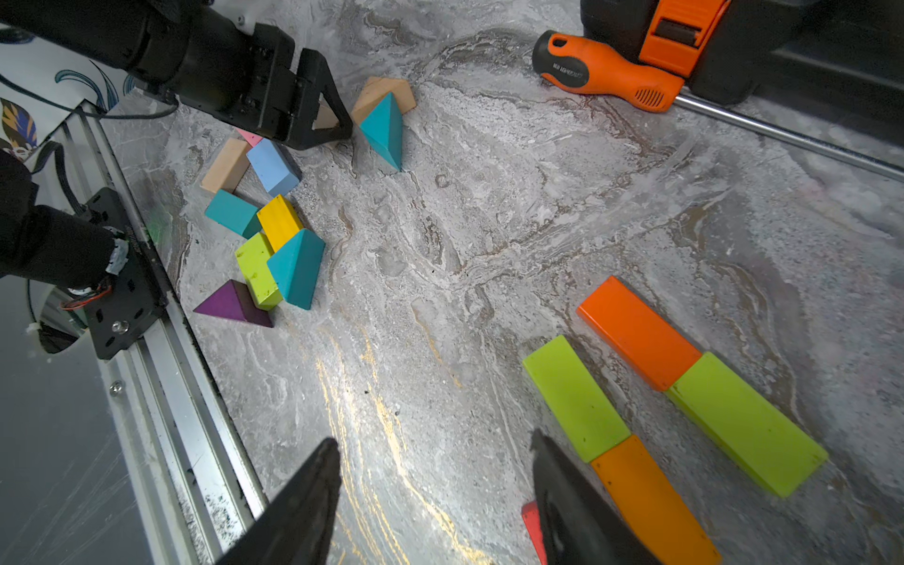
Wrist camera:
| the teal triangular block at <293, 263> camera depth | 9.6 inches |
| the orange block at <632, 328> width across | 1.2 inches |
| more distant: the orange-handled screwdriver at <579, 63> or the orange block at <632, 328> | the orange-handled screwdriver |
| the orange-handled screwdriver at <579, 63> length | 4.2 inches |
